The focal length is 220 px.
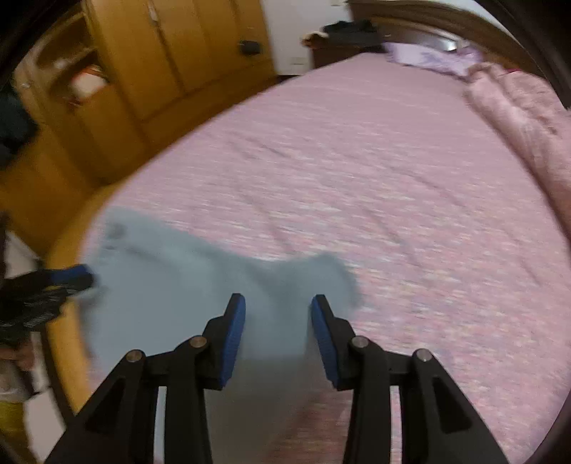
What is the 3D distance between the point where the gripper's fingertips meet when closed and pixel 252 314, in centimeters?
3.1

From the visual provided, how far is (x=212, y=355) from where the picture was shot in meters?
0.07

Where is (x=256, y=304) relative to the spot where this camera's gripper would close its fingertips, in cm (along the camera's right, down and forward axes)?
(-1.6, 0.8, 2.3)

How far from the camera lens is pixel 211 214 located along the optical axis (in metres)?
0.23

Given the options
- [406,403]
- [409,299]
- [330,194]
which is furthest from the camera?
[330,194]

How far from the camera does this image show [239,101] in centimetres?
166.7

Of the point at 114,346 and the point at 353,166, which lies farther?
the point at 353,166

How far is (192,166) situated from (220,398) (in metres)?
0.31

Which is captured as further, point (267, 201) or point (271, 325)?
point (267, 201)

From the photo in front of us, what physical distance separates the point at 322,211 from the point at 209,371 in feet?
0.56

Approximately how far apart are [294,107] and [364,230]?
0.34 metres

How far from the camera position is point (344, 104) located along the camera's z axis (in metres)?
0.37

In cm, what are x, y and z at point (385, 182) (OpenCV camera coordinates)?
(12.1, -6.7, 21.4)

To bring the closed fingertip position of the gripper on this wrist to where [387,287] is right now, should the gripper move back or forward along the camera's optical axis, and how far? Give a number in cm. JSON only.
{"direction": "forward", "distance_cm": 2.2}

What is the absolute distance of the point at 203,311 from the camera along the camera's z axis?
158mm

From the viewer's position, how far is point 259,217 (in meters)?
0.21

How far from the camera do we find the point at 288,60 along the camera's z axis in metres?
1.62

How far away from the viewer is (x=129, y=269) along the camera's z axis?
20.2 cm

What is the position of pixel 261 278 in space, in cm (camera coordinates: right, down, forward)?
(-1.1, 2.7, 16.1)

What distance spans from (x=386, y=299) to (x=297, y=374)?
0.280 feet

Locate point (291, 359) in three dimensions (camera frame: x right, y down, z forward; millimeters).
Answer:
(9, 76, 128)

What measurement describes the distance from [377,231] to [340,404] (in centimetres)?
14.4

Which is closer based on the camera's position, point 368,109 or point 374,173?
point 374,173

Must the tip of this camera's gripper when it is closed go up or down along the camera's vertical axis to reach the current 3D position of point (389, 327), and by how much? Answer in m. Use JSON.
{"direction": "down", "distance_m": 0.025}

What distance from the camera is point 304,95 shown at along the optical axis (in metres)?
0.44

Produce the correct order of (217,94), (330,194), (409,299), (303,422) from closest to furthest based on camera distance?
(303,422) → (409,299) → (330,194) → (217,94)

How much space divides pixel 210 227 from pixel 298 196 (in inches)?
3.80
